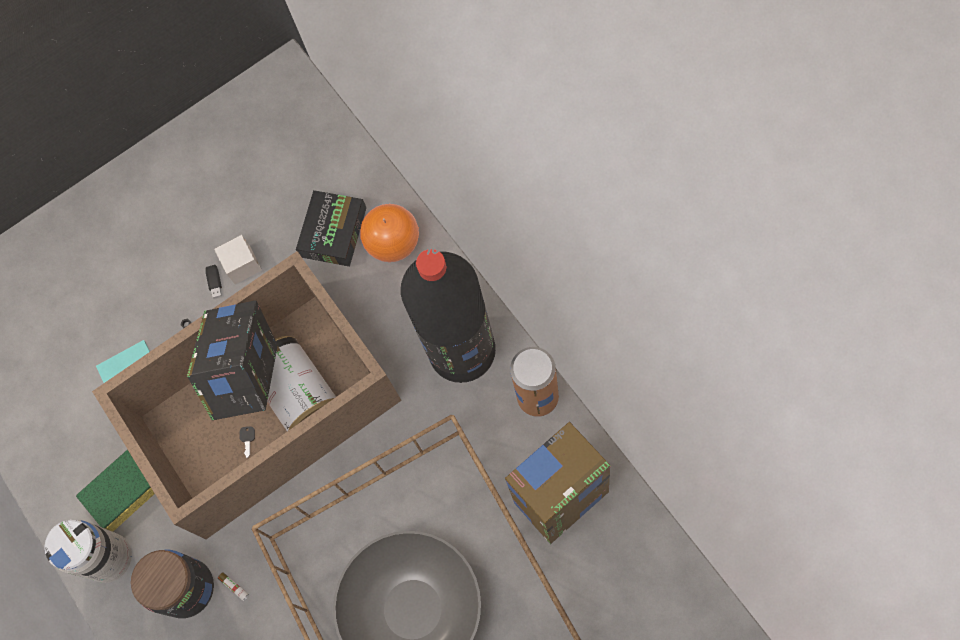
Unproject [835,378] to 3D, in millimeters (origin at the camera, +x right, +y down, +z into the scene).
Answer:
(639, 105, 2128)

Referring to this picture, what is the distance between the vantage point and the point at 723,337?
217.2cm

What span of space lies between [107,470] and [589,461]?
62.0 cm

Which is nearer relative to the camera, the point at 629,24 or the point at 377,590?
the point at 377,590

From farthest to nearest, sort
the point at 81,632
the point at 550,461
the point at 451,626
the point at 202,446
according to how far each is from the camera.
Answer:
the point at 81,632, the point at 202,446, the point at 451,626, the point at 550,461

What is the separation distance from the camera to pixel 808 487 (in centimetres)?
207.1

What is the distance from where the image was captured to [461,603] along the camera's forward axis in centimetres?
141.9

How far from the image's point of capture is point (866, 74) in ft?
7.60

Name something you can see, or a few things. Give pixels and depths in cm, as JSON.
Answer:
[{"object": "jar", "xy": [172, 584], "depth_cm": 137.2}, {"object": "can", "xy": [535, 381], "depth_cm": 137.4}]

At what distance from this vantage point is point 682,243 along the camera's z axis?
2.24m

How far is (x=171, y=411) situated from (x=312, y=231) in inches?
11.76

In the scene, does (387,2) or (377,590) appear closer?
(377,590)

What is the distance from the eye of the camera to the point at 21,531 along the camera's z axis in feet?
6.44

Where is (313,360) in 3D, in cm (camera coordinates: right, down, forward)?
(-21.7, 5.3, 154.6)

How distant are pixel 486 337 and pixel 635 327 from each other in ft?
2.67

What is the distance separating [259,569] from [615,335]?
3.074 ft

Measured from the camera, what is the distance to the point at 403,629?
56.09 inches

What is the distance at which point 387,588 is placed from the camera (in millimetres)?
1441
